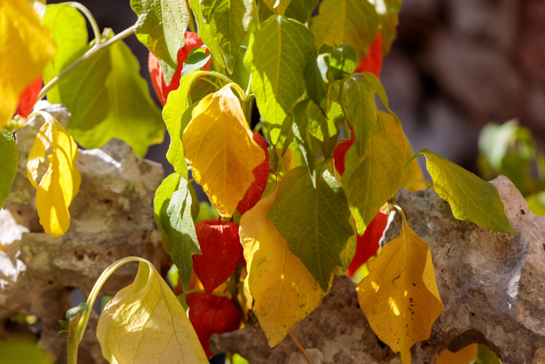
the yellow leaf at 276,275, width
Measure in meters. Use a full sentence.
The breadth of the yellow leaf at 276,275 is about 0.059 meters.
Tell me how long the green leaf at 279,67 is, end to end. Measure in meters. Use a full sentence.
Physically, the green leaf at 279,67 is about 0.075 meters in length.
